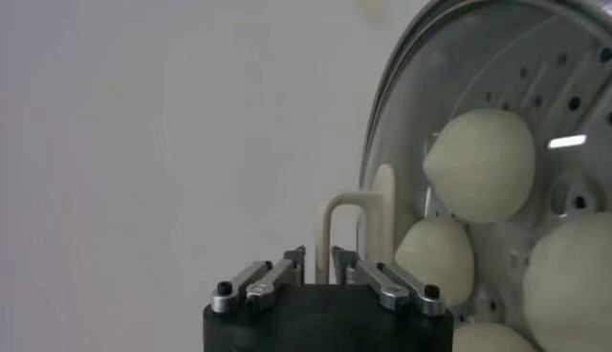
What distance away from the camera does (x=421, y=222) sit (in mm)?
283

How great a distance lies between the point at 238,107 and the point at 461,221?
386mm

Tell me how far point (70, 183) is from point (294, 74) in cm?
40.4

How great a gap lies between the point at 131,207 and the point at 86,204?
71 millimetres

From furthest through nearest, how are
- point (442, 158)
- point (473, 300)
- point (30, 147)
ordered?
1. point (30, 147)
2. point (473, 300)
3. point (442, 158)

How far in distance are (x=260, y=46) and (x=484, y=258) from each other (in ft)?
1.49

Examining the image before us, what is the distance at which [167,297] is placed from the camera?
503 mm

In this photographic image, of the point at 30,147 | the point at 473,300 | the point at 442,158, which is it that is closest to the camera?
the point at 442,158

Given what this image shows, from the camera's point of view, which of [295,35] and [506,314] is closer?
[506,314]

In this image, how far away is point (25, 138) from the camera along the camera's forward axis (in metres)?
0.50

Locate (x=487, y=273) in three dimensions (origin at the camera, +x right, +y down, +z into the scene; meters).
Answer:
(0.140, 0.074, 0.242)

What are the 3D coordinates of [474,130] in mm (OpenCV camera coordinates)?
(104, -29, 194)

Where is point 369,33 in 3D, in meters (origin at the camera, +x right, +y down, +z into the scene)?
(0.106, -0.244, 0.534)

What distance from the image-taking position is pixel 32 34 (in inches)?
19.80

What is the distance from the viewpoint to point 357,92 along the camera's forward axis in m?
0.53

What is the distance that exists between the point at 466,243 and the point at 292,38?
42.6cm

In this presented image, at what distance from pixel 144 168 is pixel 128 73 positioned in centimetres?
16.0

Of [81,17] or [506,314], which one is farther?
[81,17]

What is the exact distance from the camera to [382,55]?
0.53 meters

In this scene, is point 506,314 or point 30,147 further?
point 30,147

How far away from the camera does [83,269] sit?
0.50 meters

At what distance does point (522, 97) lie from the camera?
208mm

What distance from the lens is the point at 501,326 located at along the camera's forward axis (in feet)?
0.70
